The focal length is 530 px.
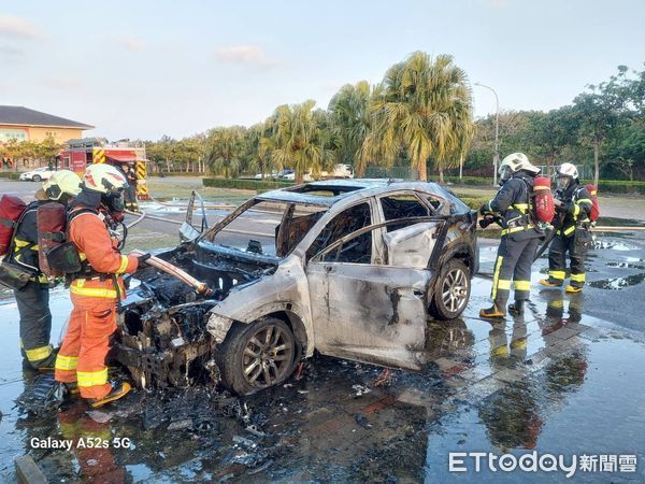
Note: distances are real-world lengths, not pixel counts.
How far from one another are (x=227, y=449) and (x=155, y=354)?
100 centimetres

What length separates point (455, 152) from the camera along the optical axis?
1831 cm

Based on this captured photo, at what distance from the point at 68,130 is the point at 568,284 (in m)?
71.1

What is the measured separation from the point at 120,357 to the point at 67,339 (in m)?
0.48

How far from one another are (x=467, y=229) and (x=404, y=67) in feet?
43.7

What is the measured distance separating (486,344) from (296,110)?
22.1 m

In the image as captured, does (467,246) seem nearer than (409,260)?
No

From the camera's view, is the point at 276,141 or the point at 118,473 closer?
the point at 118,473

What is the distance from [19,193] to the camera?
93.3 ft

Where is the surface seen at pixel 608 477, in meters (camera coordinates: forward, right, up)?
(3.28, 1.77, -1.45)

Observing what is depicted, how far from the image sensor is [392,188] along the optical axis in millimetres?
5633

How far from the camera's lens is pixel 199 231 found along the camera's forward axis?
627 cm

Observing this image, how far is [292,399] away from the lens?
4.30 meters

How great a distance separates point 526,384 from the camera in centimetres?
457

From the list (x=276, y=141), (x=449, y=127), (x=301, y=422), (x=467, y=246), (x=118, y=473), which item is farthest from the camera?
(x=276, y=141)

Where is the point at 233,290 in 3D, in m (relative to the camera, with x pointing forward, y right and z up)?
(4.26, -0.71, -0.39)

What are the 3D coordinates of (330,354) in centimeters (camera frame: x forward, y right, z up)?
(463, 7, -98)

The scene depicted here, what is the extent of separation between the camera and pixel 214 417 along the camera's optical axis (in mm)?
3959

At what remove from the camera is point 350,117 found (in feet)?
85.5

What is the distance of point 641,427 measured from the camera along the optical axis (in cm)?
383

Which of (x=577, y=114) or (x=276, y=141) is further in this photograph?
(x=577, y=114)

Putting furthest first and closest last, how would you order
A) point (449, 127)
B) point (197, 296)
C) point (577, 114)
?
point (577, 114) > point (449, 127) > point (197, 296)

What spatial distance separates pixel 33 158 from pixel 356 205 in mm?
58453
